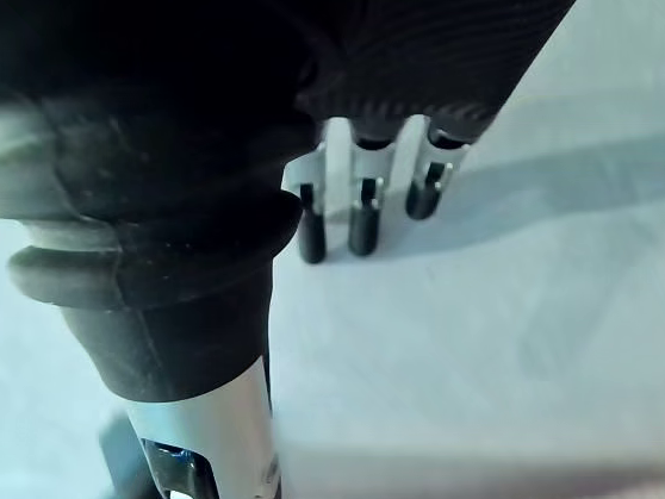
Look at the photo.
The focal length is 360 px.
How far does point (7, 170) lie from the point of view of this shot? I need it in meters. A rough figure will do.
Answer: 0.05 m from the camera.
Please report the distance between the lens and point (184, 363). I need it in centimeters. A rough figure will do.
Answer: Approximately 6 cm.
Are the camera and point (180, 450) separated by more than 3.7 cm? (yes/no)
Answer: yes
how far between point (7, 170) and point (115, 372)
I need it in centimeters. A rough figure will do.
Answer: roughly 4 cm
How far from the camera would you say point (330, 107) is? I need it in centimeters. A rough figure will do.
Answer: 8 cm from the camera.
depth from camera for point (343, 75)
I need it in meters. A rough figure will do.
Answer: Depth: 0.07 m.
